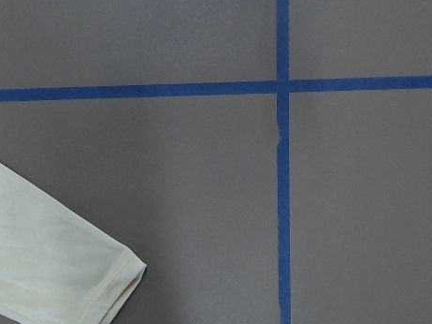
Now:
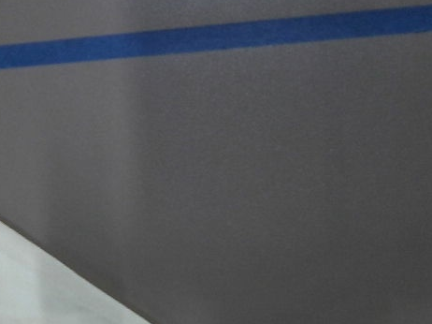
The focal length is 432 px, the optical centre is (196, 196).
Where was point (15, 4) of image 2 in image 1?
[34, 68]
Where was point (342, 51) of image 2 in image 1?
[195, 101]
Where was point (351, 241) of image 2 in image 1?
[197, 192]
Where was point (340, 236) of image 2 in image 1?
[193, 189]
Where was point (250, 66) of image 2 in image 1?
[152, 106]
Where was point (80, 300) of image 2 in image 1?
[66, 219]
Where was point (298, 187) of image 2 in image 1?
[174, 166]
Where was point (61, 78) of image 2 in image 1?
[58, 107]
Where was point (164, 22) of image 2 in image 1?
[110, 82]
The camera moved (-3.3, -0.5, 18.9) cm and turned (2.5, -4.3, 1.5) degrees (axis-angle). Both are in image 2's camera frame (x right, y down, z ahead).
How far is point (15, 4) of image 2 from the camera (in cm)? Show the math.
In image 1: (34, 68)
Lens distortion: small
Without the rotation = (34, 68) rotated by (-2.5, 4.3, -1.5) degrees = (69, 95)
Shift in y = 95 - 4 = 91 px
Pixels from centre = 95 - 196 = -101 px
Depth = (focal length * move down - pixels from centre * move ahead) / shift = (432 * (-0.5) - (-101) * 18.9) / 91 = (-216 - (-1908.9)) / 91 = 1692.9 / 91 = 18.6 cm
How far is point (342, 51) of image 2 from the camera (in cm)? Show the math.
In image 1: (195, 101)
Lens distortion: small
Without the rotation = (195, 101) rotated by (-2.5, 4.3, -1.5) degrees = (225, 120)
Shift in x = 225 - 342 = -117 px
Pixels from centre = 225 - 196 = 29 px
Depth = (focal length * move right - pixels from centre * move ahead) / shift = (432 * (-3.3) - 29 * 18.9) / (-117) = (-1425.6 - 548.1) / (-117) = -1973.7 / (-117) = 16.9 cm
